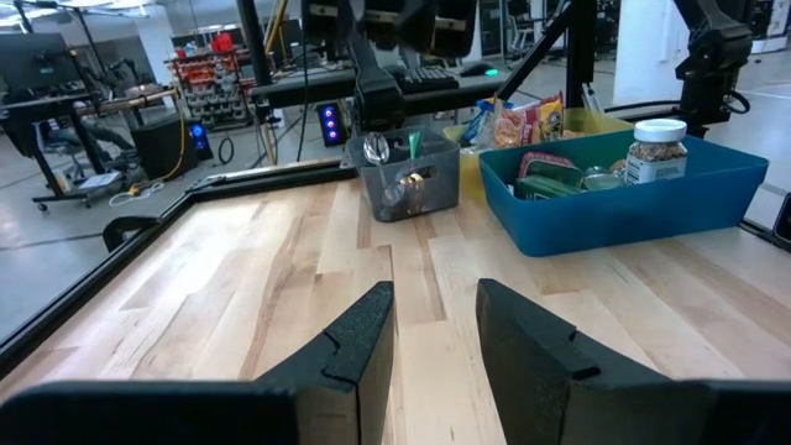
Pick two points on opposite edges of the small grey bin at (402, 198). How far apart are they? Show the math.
Physical size ~ 12.8 cm
Edges: (363, 182), (459, 162)
Apparent size = sqrt((459 - 363)**2 + (182 - 162)**2) = 98 px
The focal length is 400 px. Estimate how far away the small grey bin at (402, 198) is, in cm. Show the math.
Depth = focal length * physical size / apparent size = 400 * 12.8 / 98 = 52.2 cm
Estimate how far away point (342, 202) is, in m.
0.645
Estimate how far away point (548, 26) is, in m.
0.670
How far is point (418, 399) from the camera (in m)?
0.277
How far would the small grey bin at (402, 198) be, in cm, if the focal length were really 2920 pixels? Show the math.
Depth = focal length * physical size / apparent size = 2920 * 12.8 / 98 = 381.4 cm
